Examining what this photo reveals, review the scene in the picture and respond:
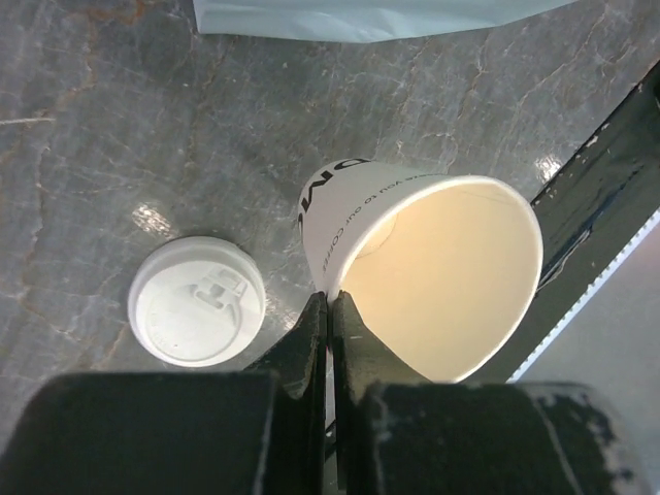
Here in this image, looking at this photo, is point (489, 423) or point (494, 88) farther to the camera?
point (494, 88)

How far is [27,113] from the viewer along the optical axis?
0.22 m

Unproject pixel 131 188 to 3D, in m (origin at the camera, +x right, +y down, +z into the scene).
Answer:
(-0.127, -0.038, 0.250)

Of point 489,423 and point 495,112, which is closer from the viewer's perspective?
point 489,423

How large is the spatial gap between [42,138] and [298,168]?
0.15 meters

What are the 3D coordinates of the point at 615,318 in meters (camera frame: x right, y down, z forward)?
(0.289, 0.072, 0.414)

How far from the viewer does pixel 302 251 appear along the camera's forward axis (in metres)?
0.29

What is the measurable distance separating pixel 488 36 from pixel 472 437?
0.33 m

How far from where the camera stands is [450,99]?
0.979ft

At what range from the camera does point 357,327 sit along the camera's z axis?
10.6 cm

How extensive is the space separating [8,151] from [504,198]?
0.26 metres

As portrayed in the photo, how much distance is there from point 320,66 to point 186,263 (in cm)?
15.3

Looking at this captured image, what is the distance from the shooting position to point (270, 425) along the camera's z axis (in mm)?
33

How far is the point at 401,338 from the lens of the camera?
18.5 centimetres

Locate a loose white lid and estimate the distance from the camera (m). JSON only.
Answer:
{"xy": [196, 315], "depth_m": 0.263}

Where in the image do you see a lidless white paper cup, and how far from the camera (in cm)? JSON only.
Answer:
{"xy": [433, 268], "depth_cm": 19.8}

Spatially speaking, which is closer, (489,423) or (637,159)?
(489,423)

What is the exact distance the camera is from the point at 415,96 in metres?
0.29

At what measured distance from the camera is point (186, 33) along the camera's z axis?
0.24 metres
